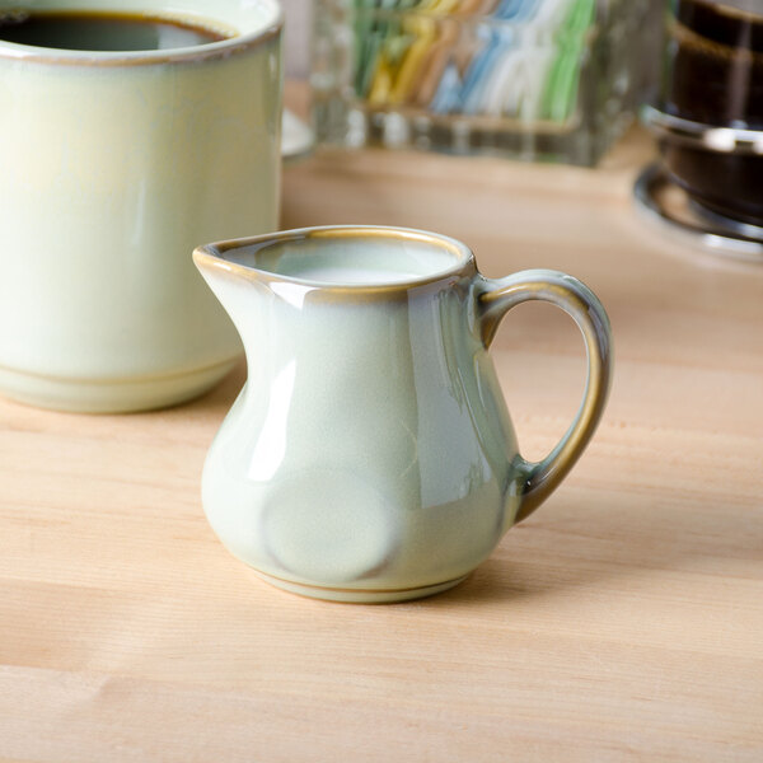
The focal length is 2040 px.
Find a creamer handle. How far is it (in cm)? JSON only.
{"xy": [595, 351], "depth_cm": 45.0}
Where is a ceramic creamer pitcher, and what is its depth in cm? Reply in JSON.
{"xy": [378, 410], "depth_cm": 43.6}
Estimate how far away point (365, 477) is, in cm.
43.5
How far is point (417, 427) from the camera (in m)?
0.44
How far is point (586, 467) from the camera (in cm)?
52.4
